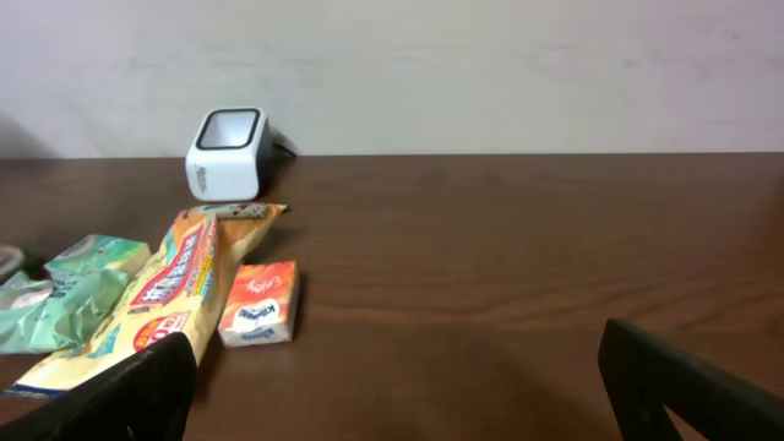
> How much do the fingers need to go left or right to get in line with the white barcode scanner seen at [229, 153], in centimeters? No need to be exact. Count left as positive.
20
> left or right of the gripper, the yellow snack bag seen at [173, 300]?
left
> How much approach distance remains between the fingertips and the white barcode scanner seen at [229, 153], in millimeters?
397
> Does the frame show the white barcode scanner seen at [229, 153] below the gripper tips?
no
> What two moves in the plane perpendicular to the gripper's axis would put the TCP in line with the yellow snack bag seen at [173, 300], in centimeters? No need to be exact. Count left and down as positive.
(16, 11)
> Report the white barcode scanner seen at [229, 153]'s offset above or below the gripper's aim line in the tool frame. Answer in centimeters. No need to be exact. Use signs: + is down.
6
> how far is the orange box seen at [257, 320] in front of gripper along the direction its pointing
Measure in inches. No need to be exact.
6
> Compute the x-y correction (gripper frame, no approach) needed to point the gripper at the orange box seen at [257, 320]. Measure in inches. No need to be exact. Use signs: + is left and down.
(4, 5)
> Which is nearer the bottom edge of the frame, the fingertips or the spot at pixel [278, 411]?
the spot at pixel [278, 411]
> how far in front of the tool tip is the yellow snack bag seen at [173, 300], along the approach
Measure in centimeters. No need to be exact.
17
